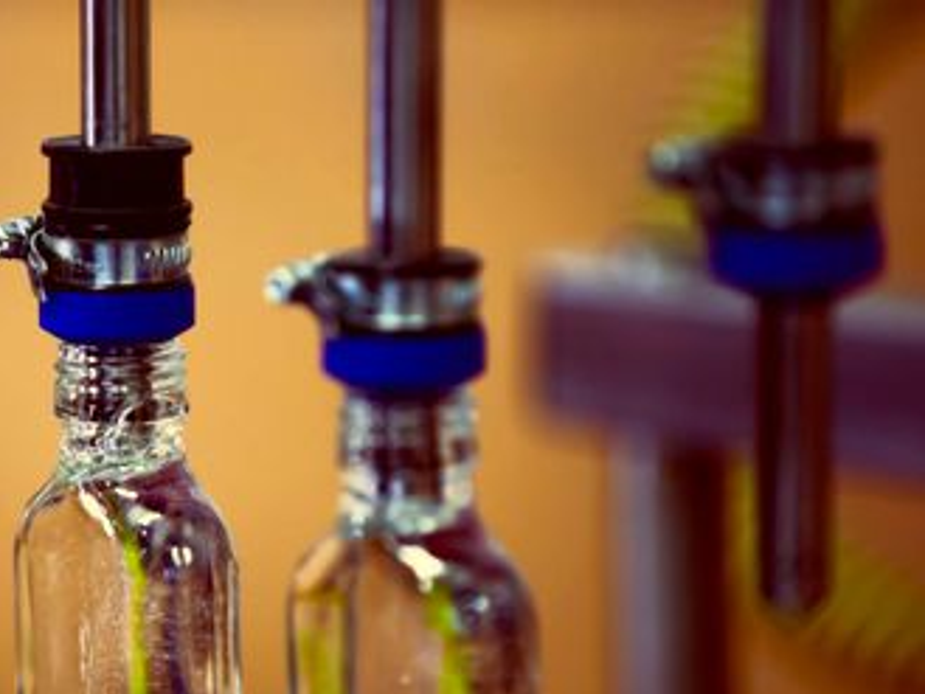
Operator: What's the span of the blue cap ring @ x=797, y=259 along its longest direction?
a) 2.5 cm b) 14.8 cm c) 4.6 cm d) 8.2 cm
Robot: a)
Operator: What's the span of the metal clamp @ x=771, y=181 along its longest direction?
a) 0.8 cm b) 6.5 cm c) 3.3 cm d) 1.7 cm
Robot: c)
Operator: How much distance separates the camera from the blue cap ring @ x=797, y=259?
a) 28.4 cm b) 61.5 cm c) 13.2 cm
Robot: b)
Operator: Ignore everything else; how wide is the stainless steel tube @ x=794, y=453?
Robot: 1.1 cm.
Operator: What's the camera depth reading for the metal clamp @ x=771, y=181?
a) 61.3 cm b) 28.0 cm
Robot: a)
